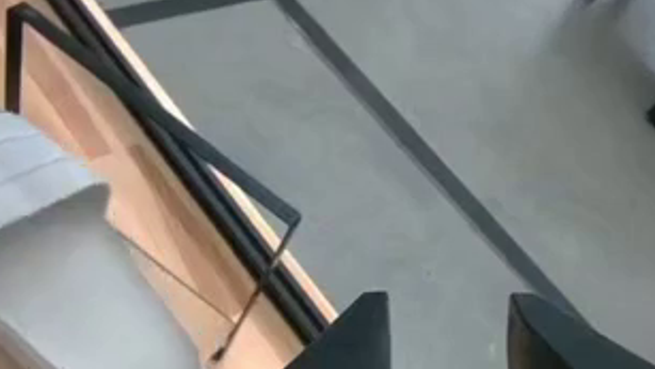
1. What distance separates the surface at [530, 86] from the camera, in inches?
96.3
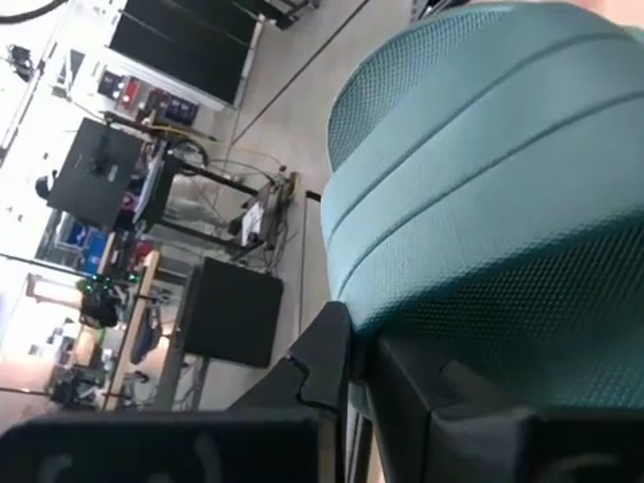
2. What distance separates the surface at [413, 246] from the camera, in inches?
3.8
